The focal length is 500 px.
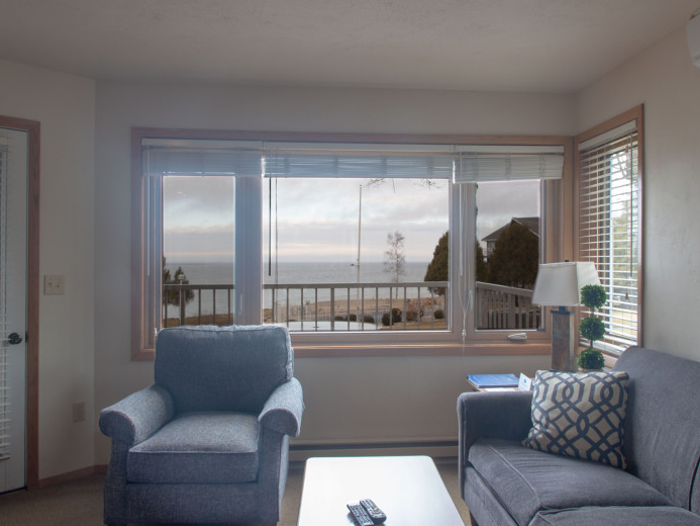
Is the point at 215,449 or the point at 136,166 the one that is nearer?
the point at 215,449

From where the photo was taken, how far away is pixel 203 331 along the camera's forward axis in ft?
9.77

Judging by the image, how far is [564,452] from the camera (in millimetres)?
2147

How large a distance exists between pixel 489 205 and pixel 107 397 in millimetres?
2840

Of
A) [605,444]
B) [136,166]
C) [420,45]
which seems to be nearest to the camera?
[605,444]

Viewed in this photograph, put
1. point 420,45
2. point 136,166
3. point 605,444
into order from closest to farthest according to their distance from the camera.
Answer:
point 605,444 < point 420,45 < point 136,166

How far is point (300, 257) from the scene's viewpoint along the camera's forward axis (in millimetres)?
3417

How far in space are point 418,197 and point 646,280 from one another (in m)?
1.51

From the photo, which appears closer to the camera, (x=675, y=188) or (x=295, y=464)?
(x=675, y=188)

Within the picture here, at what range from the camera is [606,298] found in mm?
2780

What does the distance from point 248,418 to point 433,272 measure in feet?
5.21

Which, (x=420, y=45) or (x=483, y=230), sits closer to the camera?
(x=420, y=45)

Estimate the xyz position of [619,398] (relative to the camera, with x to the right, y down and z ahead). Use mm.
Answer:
(1202, 601, 2163)

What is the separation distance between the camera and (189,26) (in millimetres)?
2466

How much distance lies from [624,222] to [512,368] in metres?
1.20

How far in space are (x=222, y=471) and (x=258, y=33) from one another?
6.98 ft

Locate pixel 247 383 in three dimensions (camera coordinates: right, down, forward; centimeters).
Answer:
(-58, 69, 285)

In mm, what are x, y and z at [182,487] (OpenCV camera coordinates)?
(-761, 1019, 2283)

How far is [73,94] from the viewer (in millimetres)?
3155

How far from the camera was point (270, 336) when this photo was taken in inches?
116

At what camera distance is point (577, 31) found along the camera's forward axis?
2.44 metres

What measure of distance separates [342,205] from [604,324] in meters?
1.83

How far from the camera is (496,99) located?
3.35m
